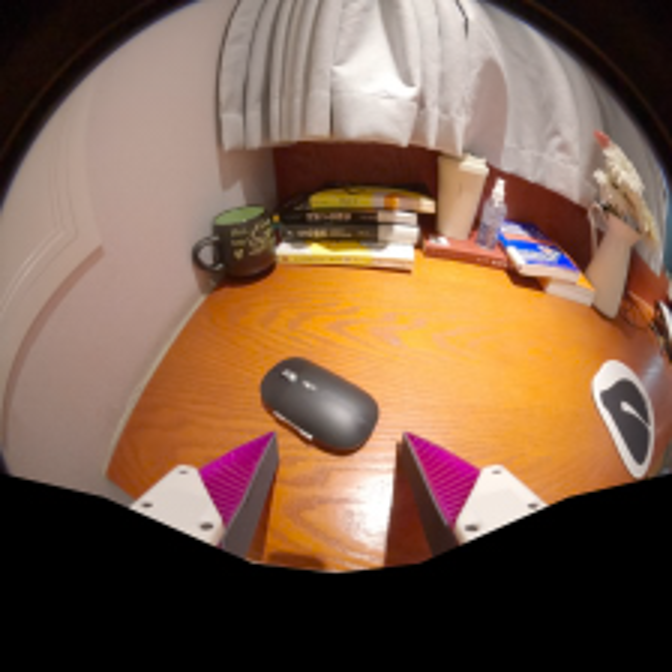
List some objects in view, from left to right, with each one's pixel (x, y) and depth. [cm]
1. dark green mug: [244, 238]; 31.4 cm
2. book: [298, 211]; 39.8 cm
3. black computer mouse: [319, 403]; 19.5 cm
4. book: [373, 232]; 37.9 cm
5. book: [391, 199]; 37.1 cm
6. book: [397, 256]; 36.4 cm
7. white paper cup: [460, 181]; 33.7 cm
8. book: [469, 250]; 39.1 cm
9. clear spray bottle: [493, 214]; 34.7 cm
10. book: [529, 250]; 35.7 cm

